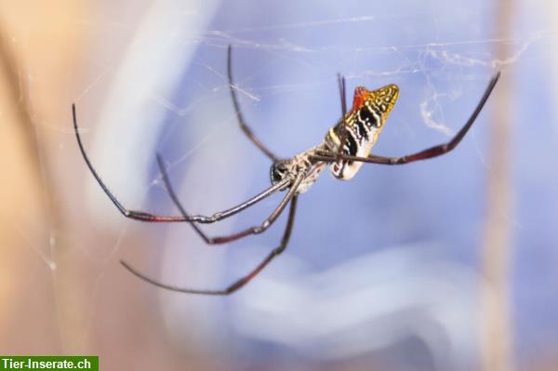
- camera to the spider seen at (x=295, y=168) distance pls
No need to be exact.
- ~18 cm.
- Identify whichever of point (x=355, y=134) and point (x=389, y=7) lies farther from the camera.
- Point (x=389, y=7).
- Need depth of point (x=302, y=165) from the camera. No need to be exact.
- ~18 cm.
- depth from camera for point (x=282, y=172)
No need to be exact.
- ~18 cm.
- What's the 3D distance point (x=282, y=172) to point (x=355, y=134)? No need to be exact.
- ~2 cm.
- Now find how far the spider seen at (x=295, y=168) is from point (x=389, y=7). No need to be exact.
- ~7 cm.
